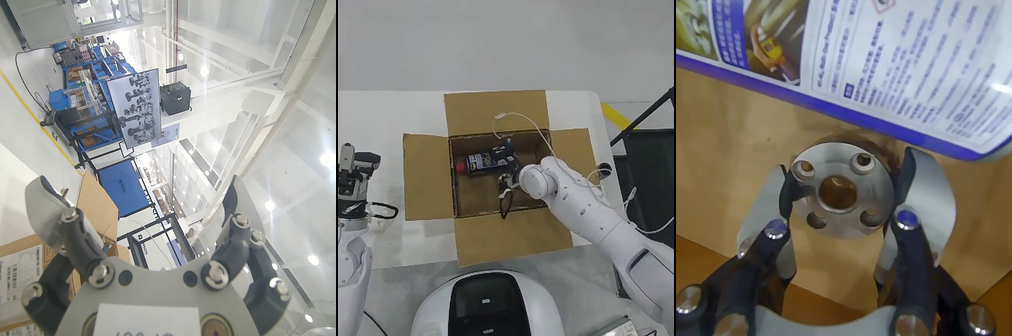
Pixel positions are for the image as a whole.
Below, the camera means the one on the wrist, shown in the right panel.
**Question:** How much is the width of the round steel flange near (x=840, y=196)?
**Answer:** Best guess: 3.8 cm.

